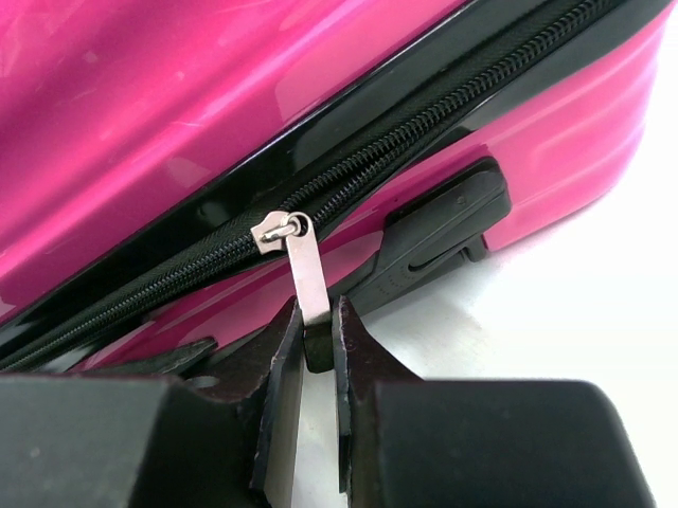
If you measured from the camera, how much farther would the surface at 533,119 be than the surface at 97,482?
The difference in camera distance, the surface at 533,119 minus the surface at 97,482, is 11.0 cm.
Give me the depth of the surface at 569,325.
The camera sees the surface at 569,325 at a depth of 17.8 cm.
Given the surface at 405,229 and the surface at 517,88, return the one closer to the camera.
Comparing how far the surface at 405,229 and the surface at 517,88 are from the camera, the nearer is the surface at 517,88.
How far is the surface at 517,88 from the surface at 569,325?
The vector from the surface at 517,88 to the surface at 569,325 has a length of 10.7 cm.
